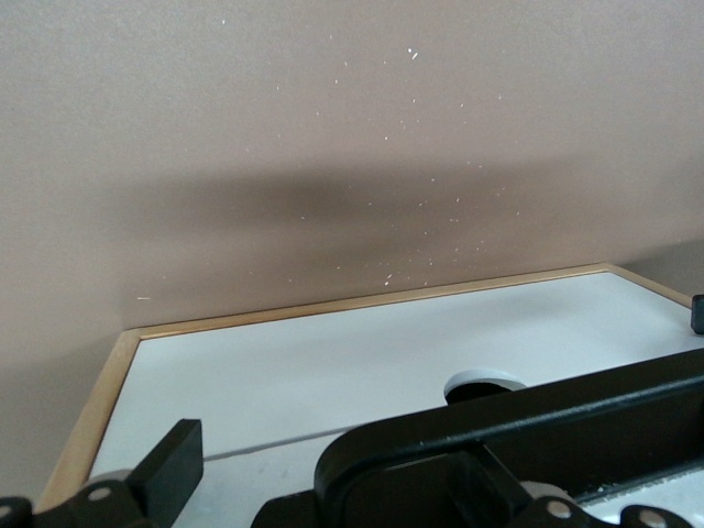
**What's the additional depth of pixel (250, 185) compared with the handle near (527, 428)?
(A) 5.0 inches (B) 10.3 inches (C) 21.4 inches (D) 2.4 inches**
(A) 5.0 inches

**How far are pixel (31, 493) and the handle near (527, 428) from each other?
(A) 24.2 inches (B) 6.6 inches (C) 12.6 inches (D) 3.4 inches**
(C) 12.6 inches

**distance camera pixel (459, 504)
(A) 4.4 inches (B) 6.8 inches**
(A) 4.4 inches

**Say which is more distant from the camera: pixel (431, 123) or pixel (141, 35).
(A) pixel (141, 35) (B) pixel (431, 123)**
(B) pixel (431, 123)

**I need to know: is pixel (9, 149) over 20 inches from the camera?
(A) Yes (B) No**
(B) No

